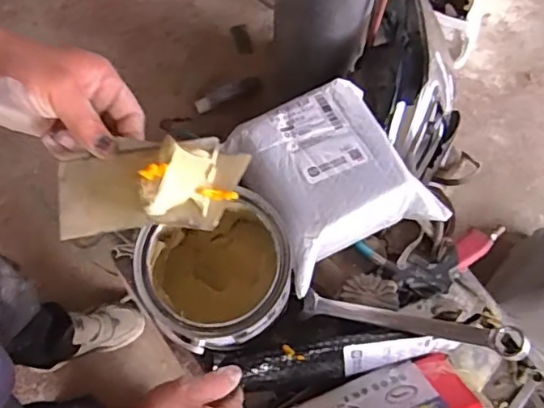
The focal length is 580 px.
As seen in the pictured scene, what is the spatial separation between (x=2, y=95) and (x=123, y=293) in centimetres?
98.7

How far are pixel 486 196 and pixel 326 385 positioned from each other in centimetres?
103.0

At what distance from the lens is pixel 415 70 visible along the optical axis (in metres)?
1.124

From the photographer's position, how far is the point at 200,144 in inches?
19.08

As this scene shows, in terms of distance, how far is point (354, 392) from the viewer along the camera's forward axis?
61.1 centimetres

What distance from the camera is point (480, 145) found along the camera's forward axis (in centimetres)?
156.5

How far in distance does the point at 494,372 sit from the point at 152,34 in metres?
1.430

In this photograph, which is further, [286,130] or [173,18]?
[173,18]

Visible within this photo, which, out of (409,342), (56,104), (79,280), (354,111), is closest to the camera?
(56,104)

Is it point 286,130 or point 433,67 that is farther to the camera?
point 433,67

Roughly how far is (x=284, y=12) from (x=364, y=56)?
0.196 metres

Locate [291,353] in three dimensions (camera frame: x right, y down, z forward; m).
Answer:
(0.021, 0.155, 0.598)

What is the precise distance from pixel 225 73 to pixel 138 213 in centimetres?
125.9

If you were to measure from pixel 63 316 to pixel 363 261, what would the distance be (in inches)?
29.19

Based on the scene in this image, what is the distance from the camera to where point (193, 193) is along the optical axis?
45.7 cm

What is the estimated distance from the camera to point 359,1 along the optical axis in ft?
3.606

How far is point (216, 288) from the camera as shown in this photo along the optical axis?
0.677 m

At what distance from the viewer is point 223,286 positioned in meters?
0.677

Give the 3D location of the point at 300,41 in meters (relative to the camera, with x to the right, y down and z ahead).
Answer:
(0.074, -0.418, 1.484)

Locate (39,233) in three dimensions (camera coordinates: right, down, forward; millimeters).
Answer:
(-574, 73, 1427)

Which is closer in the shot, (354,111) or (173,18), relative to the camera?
(354,111)

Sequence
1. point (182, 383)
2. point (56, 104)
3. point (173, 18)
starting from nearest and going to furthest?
1. point (56, 104)
2. point (182, 383)
3. point (173, 18)

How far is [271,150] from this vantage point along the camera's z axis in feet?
2.095
